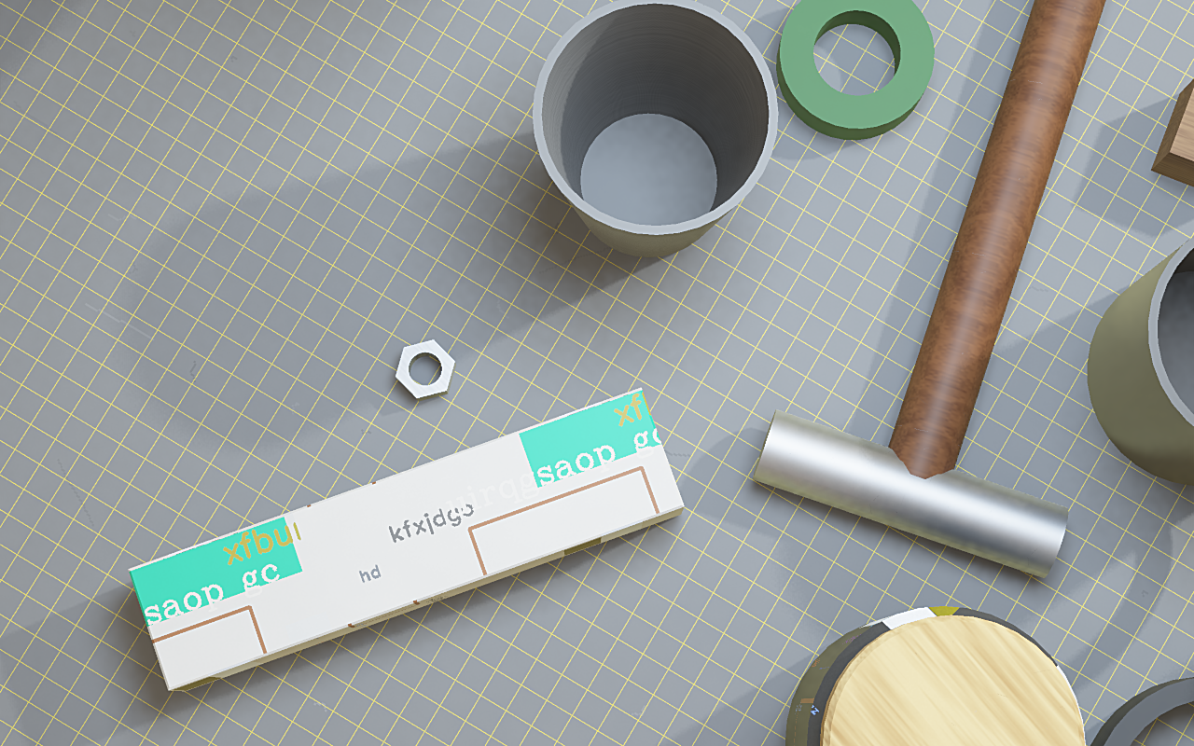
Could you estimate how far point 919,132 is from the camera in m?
0.94

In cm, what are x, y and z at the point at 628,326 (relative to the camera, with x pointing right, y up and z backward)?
(1.2, 1.7, -93.5)

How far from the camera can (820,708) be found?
0.81 m

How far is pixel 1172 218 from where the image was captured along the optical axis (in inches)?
37.00

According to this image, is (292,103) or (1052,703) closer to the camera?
(1052,703)

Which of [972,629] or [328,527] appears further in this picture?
[328,527]

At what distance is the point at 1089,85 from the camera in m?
0.95

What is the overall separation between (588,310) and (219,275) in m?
0.14

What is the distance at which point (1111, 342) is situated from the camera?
2.921 feet

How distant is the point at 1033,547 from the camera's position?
0.90 m

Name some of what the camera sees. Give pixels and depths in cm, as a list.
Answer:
- nut (419,352): 92.3 cm
- box (406,541): 88.6 cm

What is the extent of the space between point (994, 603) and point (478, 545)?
7.49 inches

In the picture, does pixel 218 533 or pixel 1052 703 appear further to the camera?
pixel 218 533

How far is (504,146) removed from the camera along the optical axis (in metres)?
0.94

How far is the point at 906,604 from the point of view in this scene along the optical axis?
92.1 cm

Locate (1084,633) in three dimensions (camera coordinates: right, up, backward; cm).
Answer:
(17.6, -9.4, -92.0)

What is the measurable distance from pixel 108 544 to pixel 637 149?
24.1cm

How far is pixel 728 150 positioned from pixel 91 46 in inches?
9.56
